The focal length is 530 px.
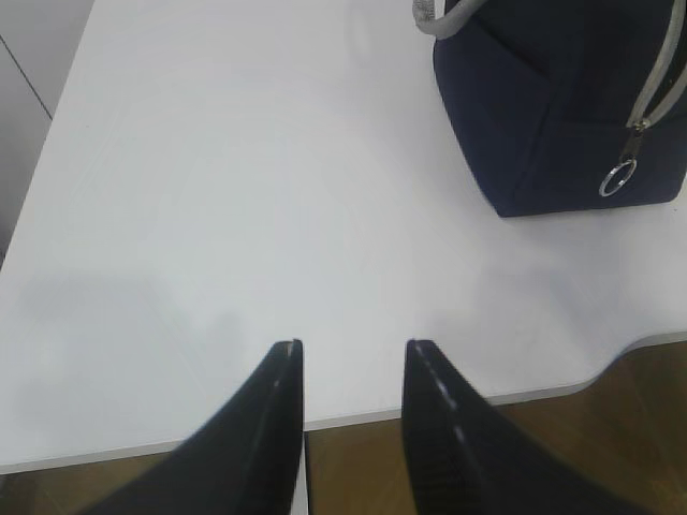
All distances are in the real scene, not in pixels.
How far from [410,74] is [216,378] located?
13.75 inches

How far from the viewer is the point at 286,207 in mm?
422

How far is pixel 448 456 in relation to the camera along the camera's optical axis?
79 mm

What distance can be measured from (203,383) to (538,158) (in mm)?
264

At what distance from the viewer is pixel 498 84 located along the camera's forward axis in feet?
1.185

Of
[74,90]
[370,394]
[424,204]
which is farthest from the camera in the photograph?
[74,90]

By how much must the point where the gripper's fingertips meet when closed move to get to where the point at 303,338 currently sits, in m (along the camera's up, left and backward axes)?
(-0.033, 0.030, -0.229)

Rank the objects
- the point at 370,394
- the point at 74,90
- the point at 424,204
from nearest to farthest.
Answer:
the point at 370,394 → the point at 424,204 → the point at 74,90

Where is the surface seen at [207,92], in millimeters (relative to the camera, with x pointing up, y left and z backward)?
(144, 134, -518)

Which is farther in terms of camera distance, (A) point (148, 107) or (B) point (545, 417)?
(A) point (148, 107)

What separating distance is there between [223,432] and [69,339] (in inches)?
12.59

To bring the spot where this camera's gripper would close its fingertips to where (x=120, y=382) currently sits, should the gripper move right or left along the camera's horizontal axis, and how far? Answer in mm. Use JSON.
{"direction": "left", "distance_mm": 142}

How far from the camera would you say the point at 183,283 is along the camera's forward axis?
0.379 meters

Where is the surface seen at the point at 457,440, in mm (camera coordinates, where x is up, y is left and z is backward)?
(-29, -17, -78)

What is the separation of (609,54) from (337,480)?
11.27 inches

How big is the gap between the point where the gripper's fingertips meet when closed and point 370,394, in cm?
21.5

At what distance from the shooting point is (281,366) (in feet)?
0.332

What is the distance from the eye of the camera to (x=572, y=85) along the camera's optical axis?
1.043 feet

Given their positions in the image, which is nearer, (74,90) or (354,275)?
(354,275)

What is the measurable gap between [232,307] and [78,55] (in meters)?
0.371

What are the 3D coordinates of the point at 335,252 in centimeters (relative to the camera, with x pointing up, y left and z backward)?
(-0.9, 0.7, -39.3)

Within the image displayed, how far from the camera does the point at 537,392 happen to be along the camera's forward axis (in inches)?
12.82

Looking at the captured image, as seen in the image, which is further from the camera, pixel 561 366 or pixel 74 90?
pixel 74 90

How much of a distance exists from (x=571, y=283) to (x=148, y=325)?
0.948 ft

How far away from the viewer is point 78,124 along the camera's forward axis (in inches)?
19.31

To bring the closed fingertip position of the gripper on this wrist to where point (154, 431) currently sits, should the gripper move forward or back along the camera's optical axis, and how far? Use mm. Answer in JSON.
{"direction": "forward", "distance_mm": 193}

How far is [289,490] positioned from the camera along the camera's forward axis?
100 millimetres
